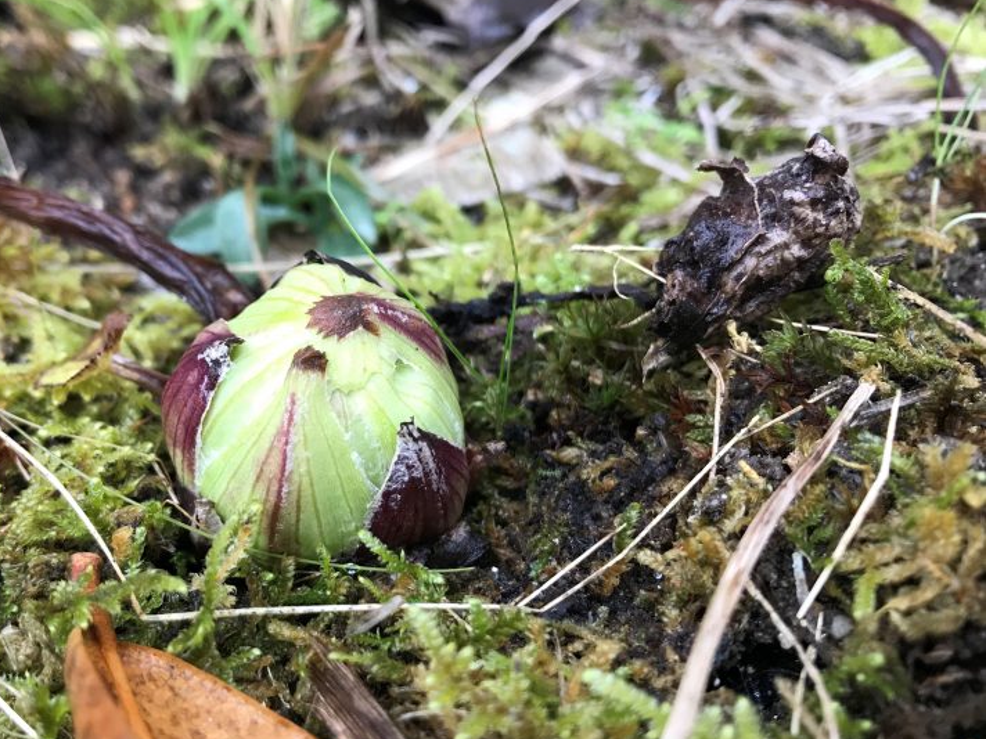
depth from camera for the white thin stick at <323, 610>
roughly 0.114 meters
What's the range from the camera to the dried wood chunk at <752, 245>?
roughly 0.124 meters
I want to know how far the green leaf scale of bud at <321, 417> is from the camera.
roughly 0.115 meters
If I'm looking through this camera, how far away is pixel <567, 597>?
roughly 0.117 meters
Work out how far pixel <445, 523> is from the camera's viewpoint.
roughly 0.122 meters
